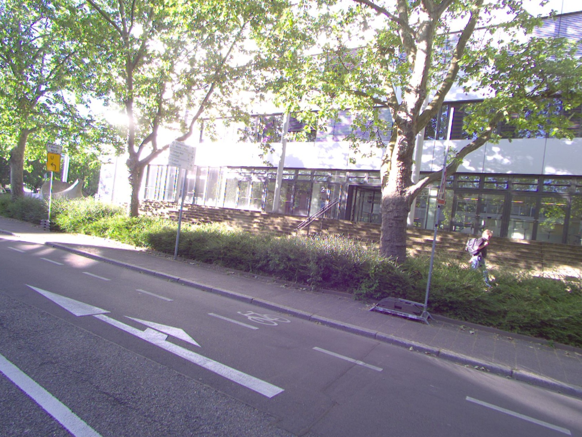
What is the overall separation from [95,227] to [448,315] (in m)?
12.7

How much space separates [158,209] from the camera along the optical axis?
77.1 feet

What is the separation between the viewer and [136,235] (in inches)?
497

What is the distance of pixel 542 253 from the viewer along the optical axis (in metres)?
13.4

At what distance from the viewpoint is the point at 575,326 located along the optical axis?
6.58 meters

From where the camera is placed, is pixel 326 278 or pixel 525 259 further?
pixel 525 259

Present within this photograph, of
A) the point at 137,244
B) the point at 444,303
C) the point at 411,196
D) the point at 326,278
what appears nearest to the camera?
the point at 444,303

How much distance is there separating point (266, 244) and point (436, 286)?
14.8ft

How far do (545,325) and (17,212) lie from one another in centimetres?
2083

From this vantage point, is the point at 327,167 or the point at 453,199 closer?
the point at 327,167

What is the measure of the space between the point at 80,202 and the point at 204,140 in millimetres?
15380

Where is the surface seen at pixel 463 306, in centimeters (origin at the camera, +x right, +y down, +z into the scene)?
(351, 171, 732)

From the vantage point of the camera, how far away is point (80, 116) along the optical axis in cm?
2120

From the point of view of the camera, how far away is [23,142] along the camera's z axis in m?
18.9

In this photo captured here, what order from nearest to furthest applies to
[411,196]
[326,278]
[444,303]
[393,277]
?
1. [444,303]
2. [393,277]
3. [411,196]
4. [326,278]

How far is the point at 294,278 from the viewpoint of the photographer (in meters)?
9.26

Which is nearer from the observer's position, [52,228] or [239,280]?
[239,280]

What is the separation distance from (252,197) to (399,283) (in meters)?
23.2

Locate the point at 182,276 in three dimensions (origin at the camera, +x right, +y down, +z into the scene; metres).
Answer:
(-2.73, 1.40, 8.93)

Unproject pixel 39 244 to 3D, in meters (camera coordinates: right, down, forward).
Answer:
(-8.43, 0.84, 11.82)

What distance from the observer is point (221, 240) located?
1131 centimetres

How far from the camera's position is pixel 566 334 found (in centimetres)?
644

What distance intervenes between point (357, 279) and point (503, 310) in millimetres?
2970
